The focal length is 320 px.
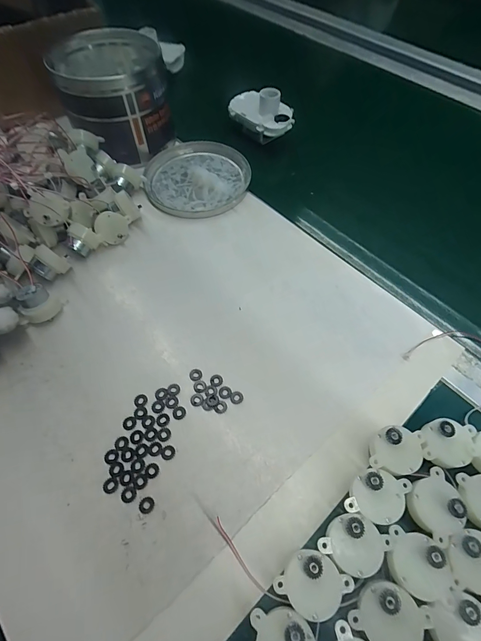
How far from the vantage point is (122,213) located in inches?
13.56

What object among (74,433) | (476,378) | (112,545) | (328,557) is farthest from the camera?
(476,378)

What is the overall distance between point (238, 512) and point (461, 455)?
0.159m

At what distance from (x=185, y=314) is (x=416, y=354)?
8.45 inches

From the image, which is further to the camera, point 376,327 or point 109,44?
point 109,44

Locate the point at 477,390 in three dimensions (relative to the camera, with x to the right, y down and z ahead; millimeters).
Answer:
(199, 59, 271)

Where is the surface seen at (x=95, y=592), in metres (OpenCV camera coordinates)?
(-0.091, 0.171, 0.203)

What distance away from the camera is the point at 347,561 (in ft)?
0.632

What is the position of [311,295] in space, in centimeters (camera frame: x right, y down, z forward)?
(7.0, -2.4, 31.8)

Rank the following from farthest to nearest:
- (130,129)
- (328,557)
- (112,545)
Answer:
(130,129) > (112,545) > (328,557)

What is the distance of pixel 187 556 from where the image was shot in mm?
213

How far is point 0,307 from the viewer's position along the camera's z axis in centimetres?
27.0

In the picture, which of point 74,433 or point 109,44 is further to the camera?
point 109,44

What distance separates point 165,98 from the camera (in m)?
0.396

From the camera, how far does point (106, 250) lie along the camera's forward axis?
34.8 centimetres

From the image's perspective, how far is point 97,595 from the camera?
0.663 feet

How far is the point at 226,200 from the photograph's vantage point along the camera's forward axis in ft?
1.275

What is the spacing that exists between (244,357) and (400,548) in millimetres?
168

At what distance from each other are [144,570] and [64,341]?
194 millimetres

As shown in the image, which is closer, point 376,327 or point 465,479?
point 465,479

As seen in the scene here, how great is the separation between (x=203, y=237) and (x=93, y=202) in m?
0.121

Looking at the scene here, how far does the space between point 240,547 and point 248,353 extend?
0.471 ft

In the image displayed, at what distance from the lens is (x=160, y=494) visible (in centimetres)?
23.1
